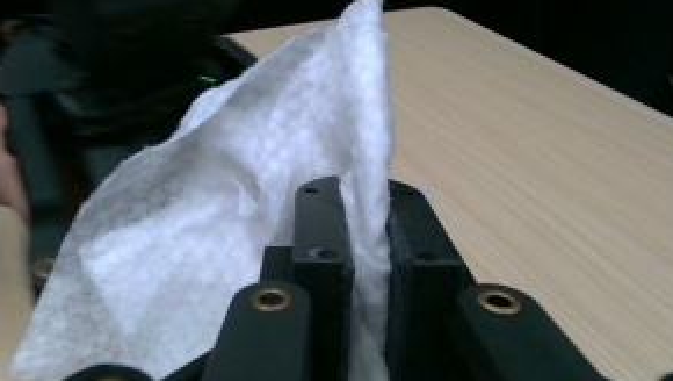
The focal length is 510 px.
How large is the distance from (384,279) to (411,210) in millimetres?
14

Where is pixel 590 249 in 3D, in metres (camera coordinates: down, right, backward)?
(0.037, 0.161, -0.331)

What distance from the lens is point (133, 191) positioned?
10.3cm

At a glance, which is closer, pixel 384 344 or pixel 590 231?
pixel 384 344

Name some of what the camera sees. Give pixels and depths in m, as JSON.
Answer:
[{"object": "white wipe", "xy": [207, 228], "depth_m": 0.109}]

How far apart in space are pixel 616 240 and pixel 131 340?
0.333 meters

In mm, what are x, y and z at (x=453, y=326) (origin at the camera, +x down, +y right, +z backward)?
(19, 16, -72)

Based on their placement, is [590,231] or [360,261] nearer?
[360,261]

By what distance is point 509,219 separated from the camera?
13.69 inches

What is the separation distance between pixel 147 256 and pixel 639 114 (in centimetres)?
51.6

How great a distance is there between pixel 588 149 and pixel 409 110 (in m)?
0.150

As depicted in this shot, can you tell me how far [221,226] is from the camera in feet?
0.361

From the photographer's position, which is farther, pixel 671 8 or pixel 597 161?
pixel 671 8

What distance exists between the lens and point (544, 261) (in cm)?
31.9

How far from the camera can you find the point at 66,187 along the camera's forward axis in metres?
0.131

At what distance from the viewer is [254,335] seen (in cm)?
6.1

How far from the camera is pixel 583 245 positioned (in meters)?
0.335

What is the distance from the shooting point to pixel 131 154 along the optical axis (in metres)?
0.144
